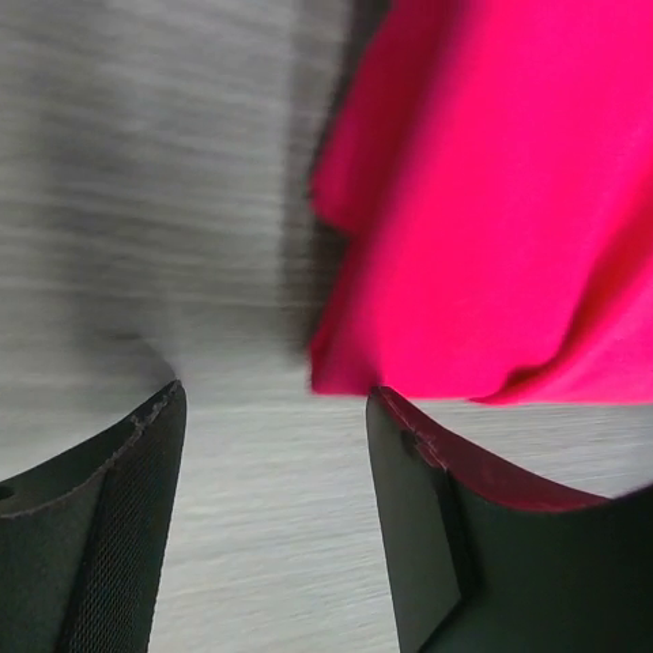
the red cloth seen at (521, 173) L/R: right
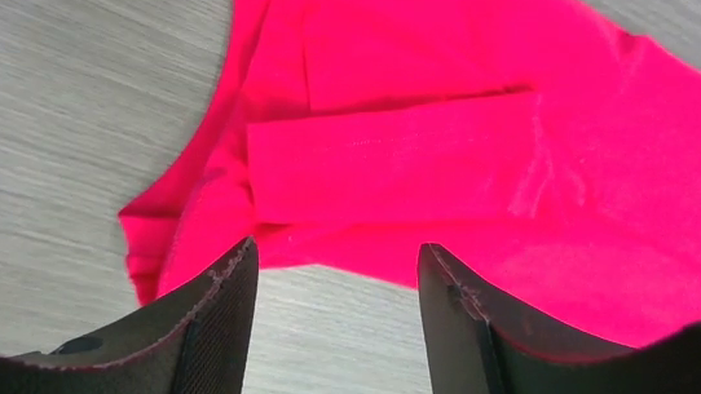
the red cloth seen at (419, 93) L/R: right
